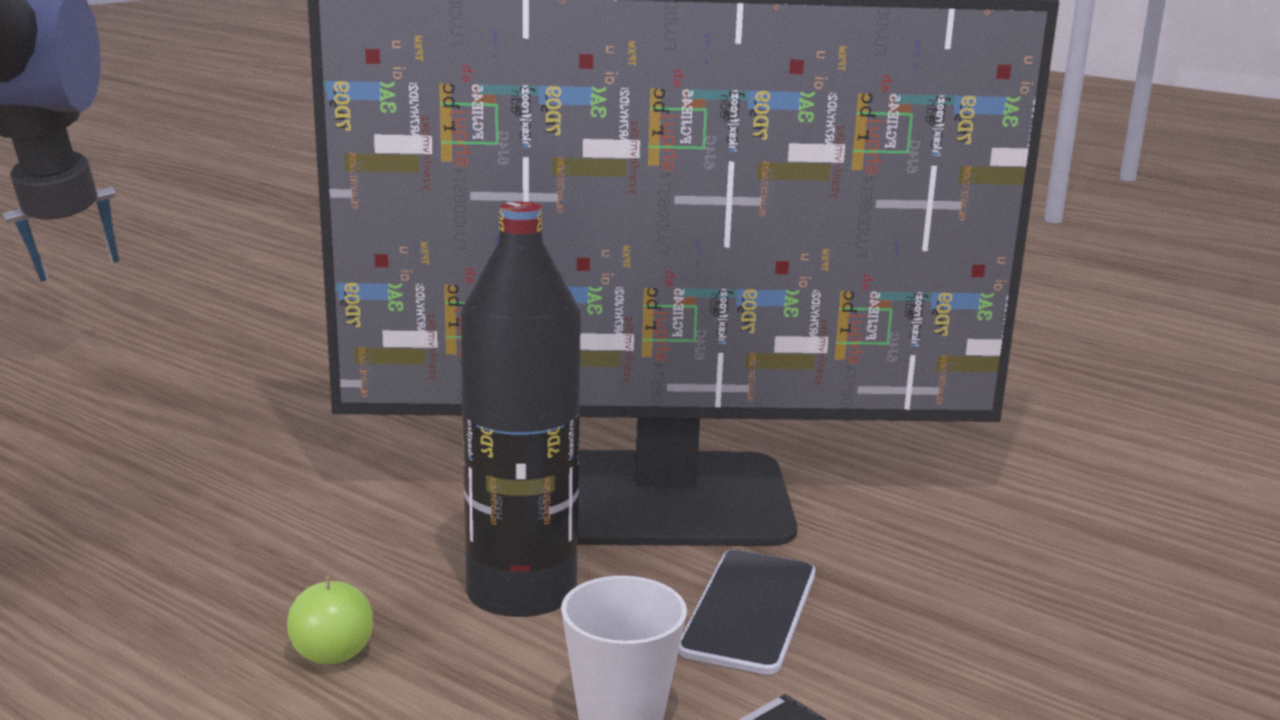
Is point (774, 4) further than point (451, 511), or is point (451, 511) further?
point (451, 511)

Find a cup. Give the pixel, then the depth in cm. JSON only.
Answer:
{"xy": [617, 665], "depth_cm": 85.1}

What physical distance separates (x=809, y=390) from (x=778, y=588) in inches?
7.70

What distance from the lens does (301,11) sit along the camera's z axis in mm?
4286

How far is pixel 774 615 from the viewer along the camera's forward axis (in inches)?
40.12

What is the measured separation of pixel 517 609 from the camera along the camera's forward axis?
3.342 ft

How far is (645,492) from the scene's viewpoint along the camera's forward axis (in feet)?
3.936

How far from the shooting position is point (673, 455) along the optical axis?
1199 mm

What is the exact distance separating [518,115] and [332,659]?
44.4 cm

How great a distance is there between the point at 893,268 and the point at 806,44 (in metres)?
0.205

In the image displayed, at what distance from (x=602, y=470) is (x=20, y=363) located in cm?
68.9

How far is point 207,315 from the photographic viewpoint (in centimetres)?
162.4

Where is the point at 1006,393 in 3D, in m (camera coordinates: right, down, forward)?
(0.403, 0.037, 1.469)

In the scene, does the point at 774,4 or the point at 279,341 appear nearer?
the point at 774,4

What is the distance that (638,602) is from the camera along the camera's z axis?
0.918 metres

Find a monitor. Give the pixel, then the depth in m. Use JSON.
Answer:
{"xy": [686, 217], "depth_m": 1.108}

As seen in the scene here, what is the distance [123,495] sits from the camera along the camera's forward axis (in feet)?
3.890

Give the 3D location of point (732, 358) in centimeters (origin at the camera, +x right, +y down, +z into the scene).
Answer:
(8.0, -0.1, 115.6)

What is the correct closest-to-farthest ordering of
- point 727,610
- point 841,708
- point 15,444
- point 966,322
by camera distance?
point 841,708 < point 727,610 < point 966,322 < point 15,444
